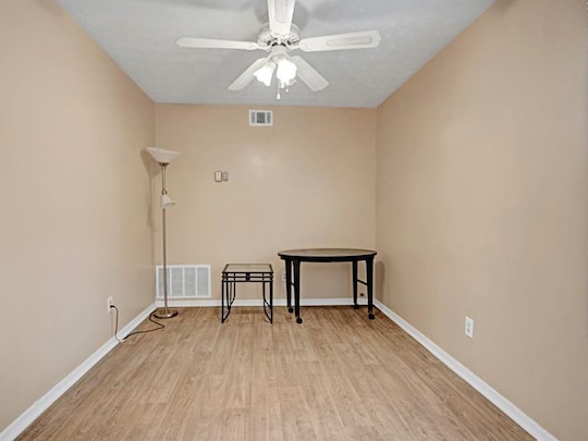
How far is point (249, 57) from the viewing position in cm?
263

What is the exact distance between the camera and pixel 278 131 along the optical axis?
3.91 metres

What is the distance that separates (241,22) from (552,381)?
2583 millimetres

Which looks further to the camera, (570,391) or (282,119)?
(282,119)

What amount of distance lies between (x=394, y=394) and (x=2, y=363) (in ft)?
6.72

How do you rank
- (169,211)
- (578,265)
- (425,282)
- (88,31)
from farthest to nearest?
(169,211)
(425,282)
(88,31)
(578,265)

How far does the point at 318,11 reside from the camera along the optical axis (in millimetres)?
2077

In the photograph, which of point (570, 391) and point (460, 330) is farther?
point (460, 330)

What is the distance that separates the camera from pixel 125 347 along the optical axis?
8.77ft

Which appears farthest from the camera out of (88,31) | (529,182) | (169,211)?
(169,211)

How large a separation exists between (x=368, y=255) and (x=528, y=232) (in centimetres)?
177

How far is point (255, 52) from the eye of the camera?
2.58 meters

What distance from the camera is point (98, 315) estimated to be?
8.12ft

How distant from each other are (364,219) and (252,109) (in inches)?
71.4

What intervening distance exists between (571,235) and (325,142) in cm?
277

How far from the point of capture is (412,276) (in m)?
3.10

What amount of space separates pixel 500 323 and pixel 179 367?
205cm

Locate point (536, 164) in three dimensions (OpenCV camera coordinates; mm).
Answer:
(1180, -272, 1714)

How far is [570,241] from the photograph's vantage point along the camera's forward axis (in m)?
1.53

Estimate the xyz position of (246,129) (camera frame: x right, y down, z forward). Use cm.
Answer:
(-54, -104, 387)

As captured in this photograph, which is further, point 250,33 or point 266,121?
point 266,121

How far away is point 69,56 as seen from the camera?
2074mm

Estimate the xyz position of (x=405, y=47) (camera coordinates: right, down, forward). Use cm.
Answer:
(82, -127, 255)
